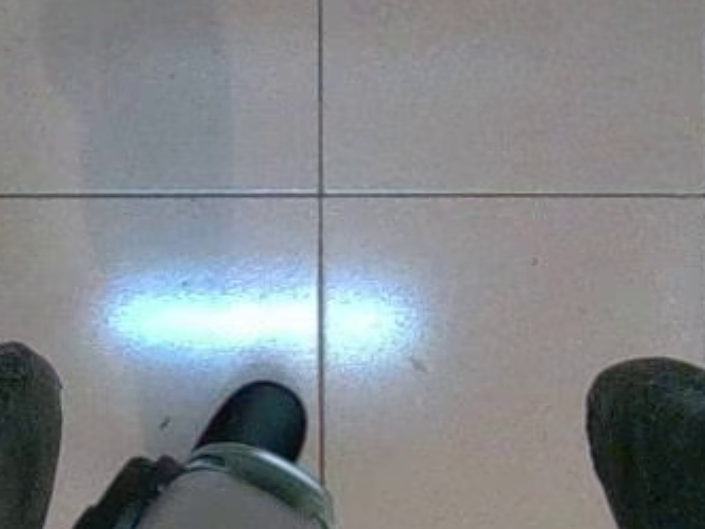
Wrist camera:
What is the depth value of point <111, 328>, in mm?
625 mm
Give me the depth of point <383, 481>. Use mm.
633 mm
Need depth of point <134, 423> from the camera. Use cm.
61.8 cm
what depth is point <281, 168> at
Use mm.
638 mm
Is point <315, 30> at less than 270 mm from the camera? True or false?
false
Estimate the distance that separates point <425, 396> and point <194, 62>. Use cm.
30.1 cm
